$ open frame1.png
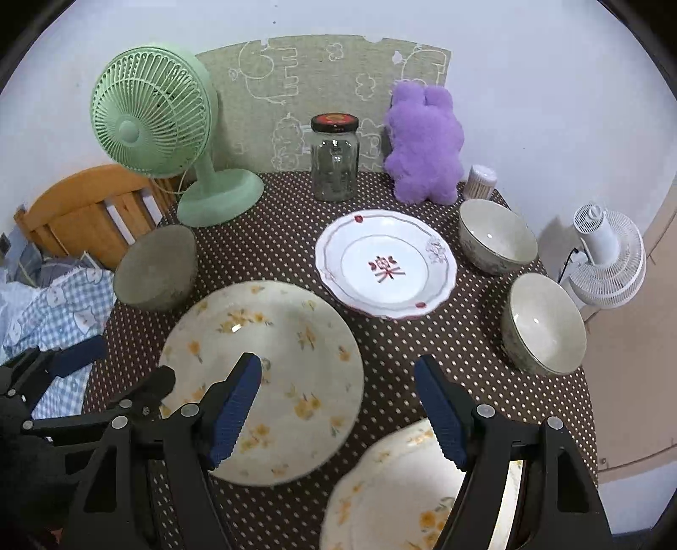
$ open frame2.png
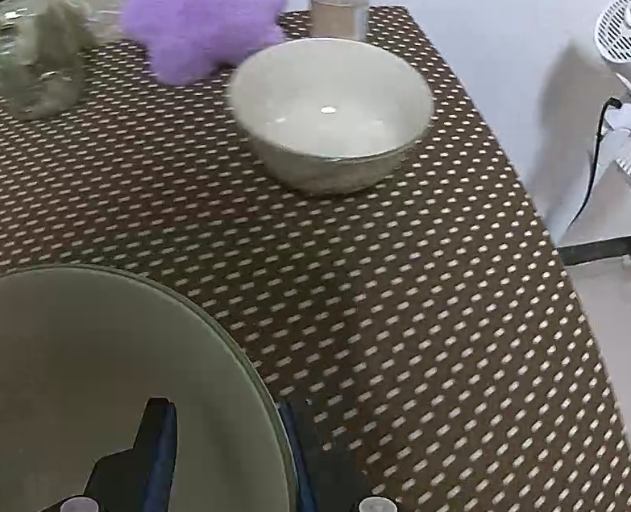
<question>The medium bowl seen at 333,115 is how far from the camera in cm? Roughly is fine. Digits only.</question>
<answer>34</answer>
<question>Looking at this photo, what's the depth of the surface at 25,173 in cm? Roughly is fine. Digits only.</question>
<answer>35</answer>
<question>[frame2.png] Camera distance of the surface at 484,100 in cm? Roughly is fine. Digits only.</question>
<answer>66</answer>
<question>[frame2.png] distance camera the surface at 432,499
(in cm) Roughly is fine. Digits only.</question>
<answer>23</answer>
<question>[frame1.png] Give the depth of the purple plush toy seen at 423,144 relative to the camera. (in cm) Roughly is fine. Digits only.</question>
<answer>35</answer>
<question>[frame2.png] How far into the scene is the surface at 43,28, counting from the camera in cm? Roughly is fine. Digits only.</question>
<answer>32</answer>
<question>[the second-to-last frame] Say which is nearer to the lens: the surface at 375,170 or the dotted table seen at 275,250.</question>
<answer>dotted table seen at 275,250</answer>
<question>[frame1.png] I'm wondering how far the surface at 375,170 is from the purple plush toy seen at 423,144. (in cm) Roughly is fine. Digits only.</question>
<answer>16</answer>
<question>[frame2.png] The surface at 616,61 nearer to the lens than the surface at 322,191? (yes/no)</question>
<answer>no</answer>
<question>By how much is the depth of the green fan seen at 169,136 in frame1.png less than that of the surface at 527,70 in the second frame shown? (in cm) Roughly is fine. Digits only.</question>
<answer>41</answer>
